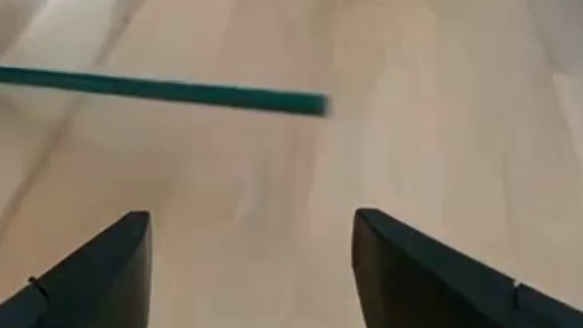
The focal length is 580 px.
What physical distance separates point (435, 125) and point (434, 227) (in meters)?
0.049

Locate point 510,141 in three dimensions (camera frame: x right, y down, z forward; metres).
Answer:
(0.079, -0.009, 0.229)

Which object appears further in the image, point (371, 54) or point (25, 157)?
point (371, 54)

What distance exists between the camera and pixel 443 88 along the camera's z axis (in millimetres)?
247

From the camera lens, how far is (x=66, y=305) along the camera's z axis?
66 millimetres

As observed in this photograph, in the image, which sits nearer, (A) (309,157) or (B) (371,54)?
(A) (309,157)

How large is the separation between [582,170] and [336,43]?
10.6cm

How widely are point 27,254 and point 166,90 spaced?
8.8 centimetres

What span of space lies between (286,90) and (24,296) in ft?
0.583

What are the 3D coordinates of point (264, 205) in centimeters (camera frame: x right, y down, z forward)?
(-1.0, 1.4, 19.4)

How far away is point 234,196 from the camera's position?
0.196 m

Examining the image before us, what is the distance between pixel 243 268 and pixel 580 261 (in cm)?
10.3

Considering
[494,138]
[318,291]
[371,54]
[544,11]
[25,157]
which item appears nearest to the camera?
[318,291]

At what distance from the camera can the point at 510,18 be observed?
28.8cm

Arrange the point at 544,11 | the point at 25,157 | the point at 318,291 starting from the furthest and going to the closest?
the point at 544,11, the point at 25,157, the point at 318,291

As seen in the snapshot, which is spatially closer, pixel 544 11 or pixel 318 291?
pixel 318 291

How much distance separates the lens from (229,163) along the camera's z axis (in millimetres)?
206

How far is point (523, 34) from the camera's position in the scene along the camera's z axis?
0.280 meters

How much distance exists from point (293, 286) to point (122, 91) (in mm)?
107

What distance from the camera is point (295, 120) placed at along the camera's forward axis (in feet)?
0.739

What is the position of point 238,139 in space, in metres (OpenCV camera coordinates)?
(-0.020, -0.009, 0.214)

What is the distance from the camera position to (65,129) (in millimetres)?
208

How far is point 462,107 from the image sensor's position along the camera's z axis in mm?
240
